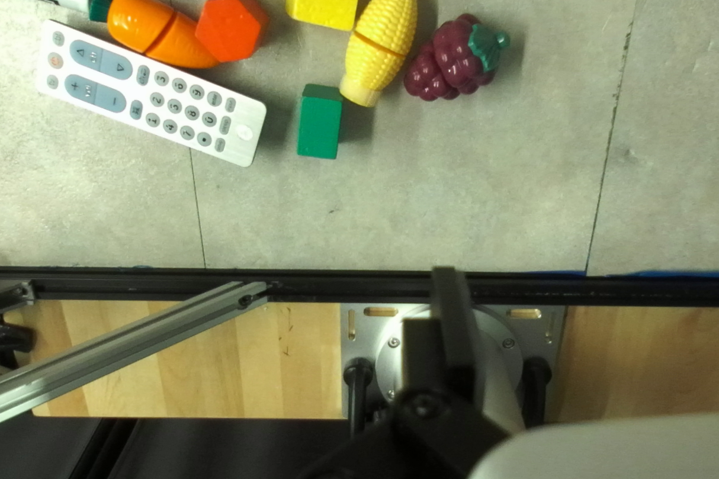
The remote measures 4.6 cm across.
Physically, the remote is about 14.9 cm in length.
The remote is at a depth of 41.8 cm.
